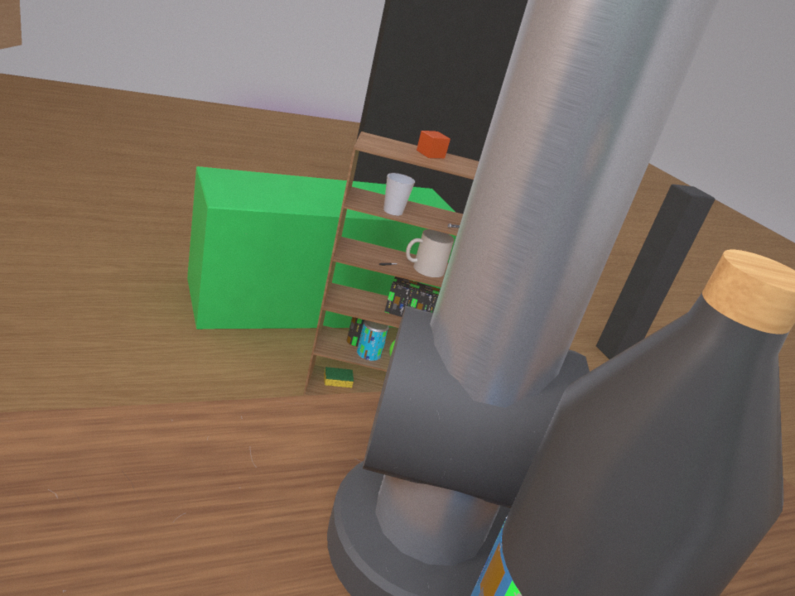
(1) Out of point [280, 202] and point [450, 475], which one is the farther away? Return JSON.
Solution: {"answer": "point [280, 202]"}
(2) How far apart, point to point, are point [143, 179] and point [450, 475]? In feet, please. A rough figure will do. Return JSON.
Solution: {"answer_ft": 10}
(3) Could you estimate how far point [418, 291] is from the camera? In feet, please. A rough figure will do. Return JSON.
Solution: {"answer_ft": 6}
